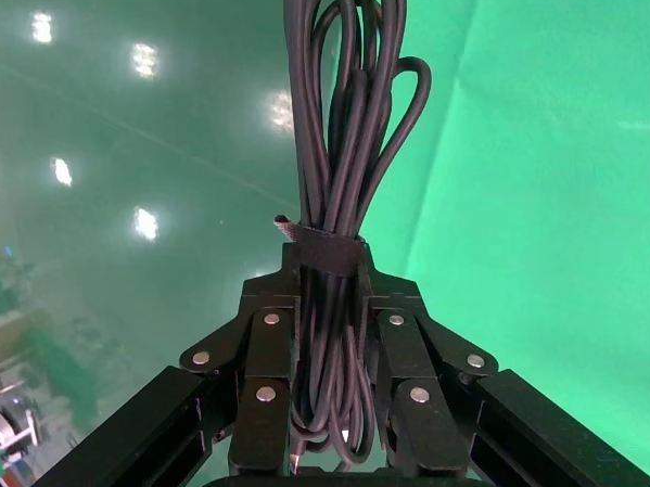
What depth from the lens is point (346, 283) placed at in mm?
151

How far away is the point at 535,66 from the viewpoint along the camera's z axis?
35.4 centimetres

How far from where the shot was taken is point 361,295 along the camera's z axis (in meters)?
0.138

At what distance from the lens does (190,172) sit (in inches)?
23.44

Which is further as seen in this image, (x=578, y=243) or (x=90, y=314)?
(x=90, y=314)

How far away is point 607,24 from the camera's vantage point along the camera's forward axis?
1.061 ft

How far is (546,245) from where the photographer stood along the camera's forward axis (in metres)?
0.394

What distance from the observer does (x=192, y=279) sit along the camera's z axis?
68.2 centimetres

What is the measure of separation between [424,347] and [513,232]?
324 mm

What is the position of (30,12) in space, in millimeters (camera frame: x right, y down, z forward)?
(-427, -336, 663)

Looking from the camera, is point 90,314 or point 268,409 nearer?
point 268,409

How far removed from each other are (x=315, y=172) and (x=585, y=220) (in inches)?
11.94

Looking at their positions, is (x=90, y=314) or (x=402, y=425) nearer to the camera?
(x=402, y=425)

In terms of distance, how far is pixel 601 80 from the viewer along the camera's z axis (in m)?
0.336

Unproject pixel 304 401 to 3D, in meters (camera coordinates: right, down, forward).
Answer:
(-0.007, 0.053, 0.157)

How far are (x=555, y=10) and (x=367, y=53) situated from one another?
26.3 centimetres

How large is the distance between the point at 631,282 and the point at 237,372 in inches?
14.28

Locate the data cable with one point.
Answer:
(340,148)
